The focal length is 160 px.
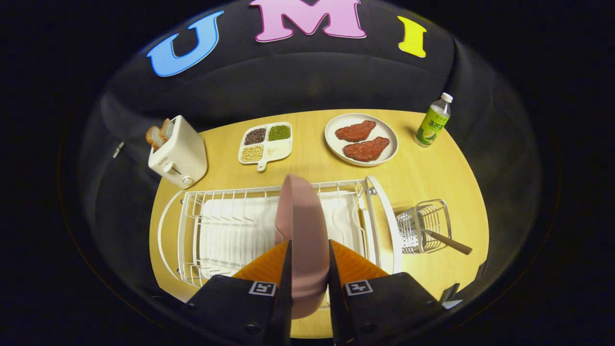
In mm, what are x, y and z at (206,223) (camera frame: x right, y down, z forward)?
(-253, 121, 305)

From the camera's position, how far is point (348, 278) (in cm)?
7.5

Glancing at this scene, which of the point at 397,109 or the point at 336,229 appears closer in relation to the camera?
the point at 336,229

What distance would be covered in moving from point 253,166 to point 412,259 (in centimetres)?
46.6

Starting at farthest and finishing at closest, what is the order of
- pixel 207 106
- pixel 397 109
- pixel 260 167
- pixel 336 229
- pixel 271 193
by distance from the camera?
1. pixel 397 109
2. pixel 207 106
3. pixel 260 167
4. pixel 271 193
5. pixel 336 229

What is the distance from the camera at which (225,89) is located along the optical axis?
0.397 metres

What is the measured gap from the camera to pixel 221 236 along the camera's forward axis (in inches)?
11.41

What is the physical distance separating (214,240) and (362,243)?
322mm

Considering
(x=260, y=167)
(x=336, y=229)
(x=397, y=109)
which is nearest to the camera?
(x=336, y=229)

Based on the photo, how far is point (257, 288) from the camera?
5.8 centimetres

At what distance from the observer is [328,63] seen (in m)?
0.371

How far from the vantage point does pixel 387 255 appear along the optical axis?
258 millimetres

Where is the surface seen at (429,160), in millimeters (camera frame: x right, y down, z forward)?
(353, -65, 371)

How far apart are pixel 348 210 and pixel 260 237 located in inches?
7.48

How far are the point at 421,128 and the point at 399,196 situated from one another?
25.2cm

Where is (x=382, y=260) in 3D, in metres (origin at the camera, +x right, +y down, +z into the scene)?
(0.143, 0.187, 0.255)

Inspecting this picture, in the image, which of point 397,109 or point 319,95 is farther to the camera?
point 397,109

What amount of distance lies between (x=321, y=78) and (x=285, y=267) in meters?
0.574

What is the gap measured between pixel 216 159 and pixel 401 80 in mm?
757

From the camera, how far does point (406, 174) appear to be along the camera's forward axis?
1.164 feet

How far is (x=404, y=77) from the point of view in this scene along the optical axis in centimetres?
40.7

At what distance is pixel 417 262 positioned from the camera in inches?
9.30
